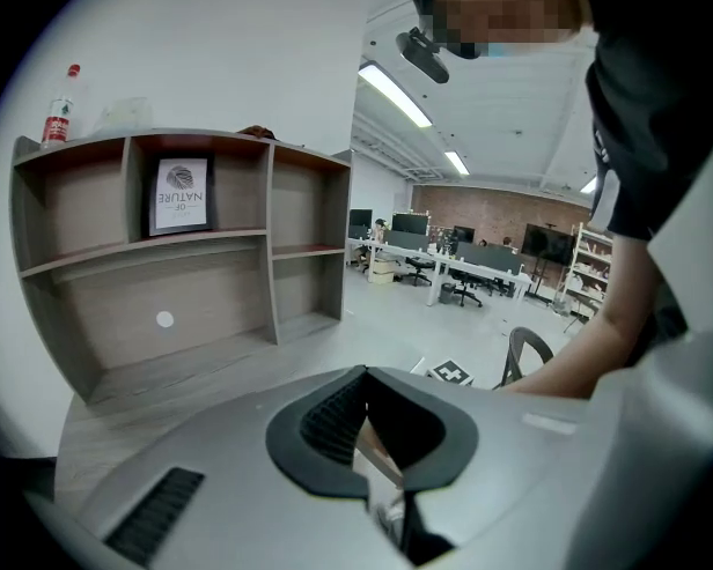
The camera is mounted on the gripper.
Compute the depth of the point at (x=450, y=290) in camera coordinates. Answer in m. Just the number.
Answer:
2.47
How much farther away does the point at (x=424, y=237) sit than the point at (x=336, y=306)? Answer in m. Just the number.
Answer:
1.67
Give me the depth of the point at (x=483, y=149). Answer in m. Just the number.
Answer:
2.34
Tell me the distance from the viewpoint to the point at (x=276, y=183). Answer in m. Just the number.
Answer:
0.46
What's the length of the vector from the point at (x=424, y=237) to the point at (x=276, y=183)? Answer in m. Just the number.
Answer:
2.27
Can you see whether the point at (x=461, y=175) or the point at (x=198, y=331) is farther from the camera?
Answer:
point at (x=461, y=175)
